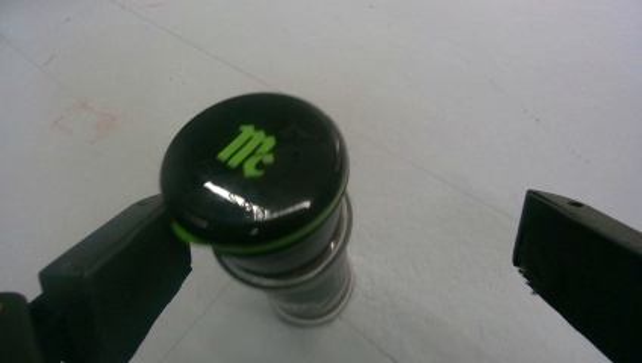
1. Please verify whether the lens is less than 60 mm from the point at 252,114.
no
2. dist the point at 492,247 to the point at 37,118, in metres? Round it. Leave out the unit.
0.32
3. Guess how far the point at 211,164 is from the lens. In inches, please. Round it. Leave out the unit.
3
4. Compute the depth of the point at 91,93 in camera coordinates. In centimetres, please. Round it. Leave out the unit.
25
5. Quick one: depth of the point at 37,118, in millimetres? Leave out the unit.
244
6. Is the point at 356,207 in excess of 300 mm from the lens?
no
